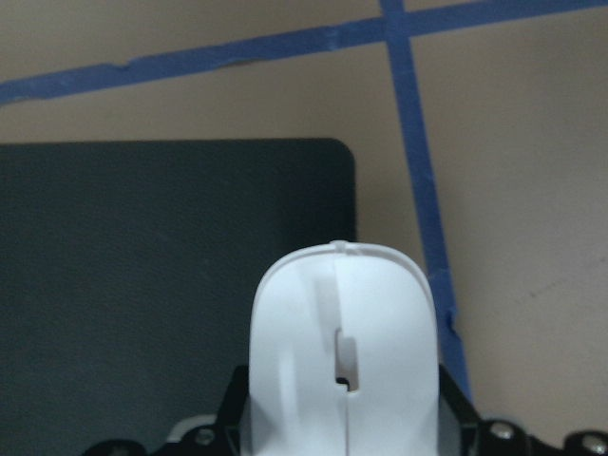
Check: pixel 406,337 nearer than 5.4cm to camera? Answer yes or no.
No.
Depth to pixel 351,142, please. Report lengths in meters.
0.183m.
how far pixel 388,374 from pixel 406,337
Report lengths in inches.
0.5in.
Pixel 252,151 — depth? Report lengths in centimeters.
18.1cm.
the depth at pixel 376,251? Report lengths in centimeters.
14.5cm.
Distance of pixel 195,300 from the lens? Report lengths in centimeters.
18.2cm.
